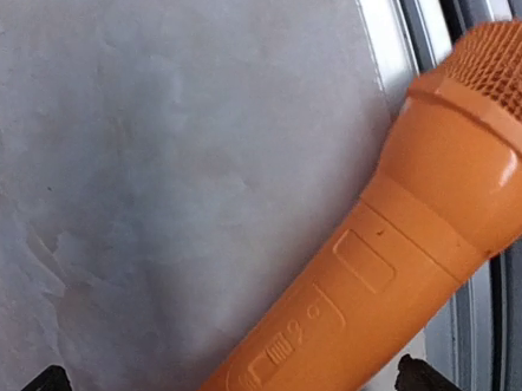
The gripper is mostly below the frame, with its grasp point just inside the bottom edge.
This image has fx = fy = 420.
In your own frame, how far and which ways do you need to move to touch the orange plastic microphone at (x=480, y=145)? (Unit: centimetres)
Right 5.2cm, up 6.0cm, forward 1.0cm.
